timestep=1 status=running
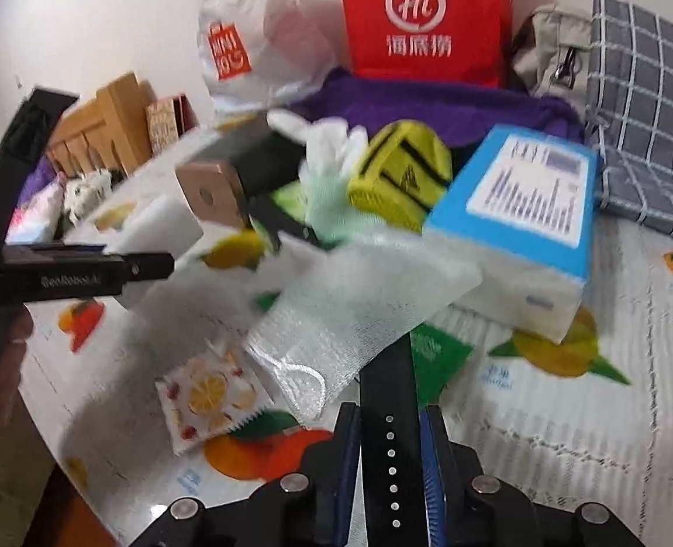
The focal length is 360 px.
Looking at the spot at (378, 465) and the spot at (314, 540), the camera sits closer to the spot at (314, 540).
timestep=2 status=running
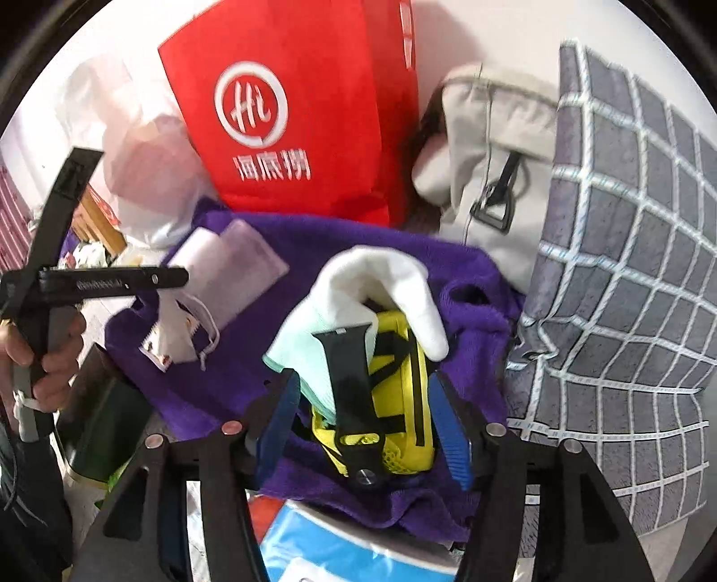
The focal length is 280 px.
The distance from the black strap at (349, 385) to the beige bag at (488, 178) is 17.3 cm.
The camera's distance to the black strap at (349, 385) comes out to 14.1 cm.
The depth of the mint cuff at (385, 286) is 16.1 cm.
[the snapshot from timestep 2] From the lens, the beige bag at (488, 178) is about 17.7 cm away.
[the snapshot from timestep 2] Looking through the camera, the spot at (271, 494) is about 11.7 cm away.
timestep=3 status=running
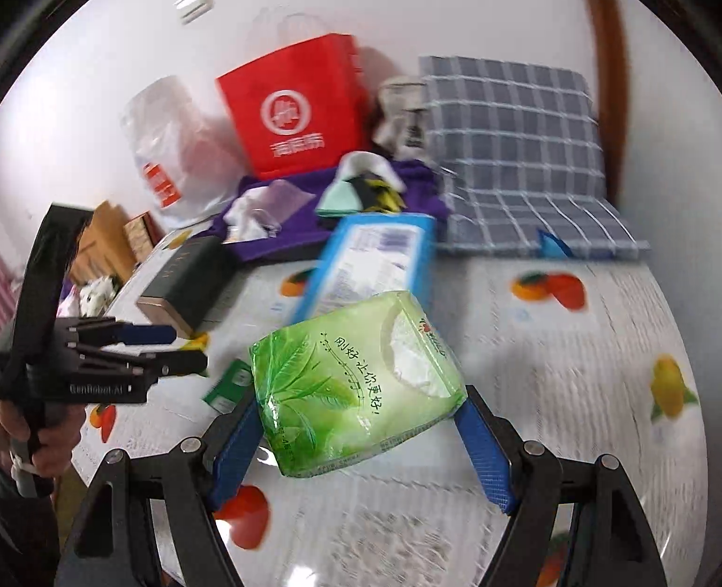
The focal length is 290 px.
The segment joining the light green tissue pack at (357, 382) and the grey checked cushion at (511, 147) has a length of 38.3 cm.
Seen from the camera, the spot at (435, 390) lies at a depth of 9.5 cm.
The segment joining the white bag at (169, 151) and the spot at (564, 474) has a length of 61.9 cm.
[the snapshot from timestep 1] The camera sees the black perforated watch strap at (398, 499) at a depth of 8.9 cm.
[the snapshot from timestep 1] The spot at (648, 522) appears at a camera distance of 8.9 cm.
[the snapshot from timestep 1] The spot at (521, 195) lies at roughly 18.4 cm from the camera.
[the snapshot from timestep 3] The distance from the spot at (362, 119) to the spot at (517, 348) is 42.8 cm.
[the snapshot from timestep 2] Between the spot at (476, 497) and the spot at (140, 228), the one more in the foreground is the spot at (476, 497).
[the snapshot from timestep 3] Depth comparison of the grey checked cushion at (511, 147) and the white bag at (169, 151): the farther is the white bag.
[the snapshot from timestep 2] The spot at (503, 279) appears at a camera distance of 19.2 cm.
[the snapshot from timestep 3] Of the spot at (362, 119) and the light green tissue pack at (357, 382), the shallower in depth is the light green tissue pack at (357, 382).
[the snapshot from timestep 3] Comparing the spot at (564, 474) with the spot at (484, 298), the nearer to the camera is the spot at (564, 474).
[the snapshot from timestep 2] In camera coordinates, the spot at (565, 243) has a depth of 11.1 cm.
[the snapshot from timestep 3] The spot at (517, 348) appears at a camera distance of 20.9 cm.
